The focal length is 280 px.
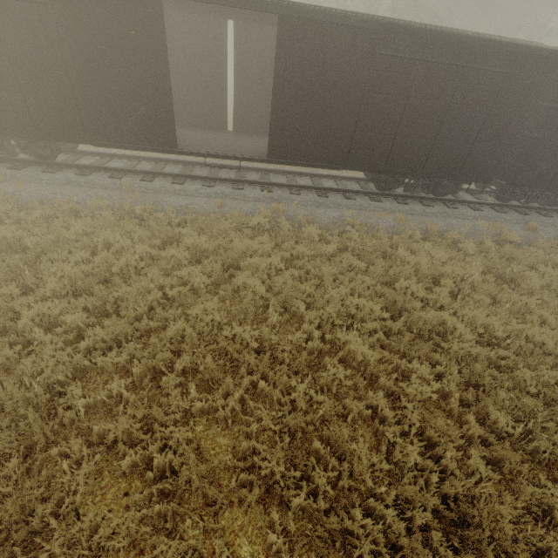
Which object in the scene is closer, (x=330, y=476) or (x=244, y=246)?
(x=330, y=476)

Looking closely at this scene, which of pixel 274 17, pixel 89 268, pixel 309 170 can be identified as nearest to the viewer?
pixel 89 268

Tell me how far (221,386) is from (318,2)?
30429 mm

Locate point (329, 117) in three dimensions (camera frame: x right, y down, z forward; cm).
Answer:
(149, -480, 828)

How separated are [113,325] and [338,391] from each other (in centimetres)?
407

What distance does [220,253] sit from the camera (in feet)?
23.4

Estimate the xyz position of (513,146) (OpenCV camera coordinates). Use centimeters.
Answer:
(849, -477, 1008)

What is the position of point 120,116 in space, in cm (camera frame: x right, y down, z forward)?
(-452, -464, 796)

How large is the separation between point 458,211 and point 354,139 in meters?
5.21

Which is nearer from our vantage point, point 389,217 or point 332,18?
point 332,18

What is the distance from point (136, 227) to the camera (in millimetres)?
7789

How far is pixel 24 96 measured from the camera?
24.8ft

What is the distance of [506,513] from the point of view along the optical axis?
3197 millimetres

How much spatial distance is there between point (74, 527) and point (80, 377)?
2.23 meters

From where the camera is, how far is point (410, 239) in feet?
29.4

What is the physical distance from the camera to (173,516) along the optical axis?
3.28 m

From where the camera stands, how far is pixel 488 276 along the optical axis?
7.72 meters

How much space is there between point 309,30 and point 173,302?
7.53 meters

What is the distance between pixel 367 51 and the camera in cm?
739

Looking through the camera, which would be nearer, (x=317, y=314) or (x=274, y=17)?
(x=317, y=314)

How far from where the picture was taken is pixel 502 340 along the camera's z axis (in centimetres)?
593

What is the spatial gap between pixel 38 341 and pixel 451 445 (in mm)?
6664

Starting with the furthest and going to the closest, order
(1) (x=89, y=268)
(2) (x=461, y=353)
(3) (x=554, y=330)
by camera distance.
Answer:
(3) (x=554, y=330), (1) (x=89, y=268), (2) (x=461, y=353)
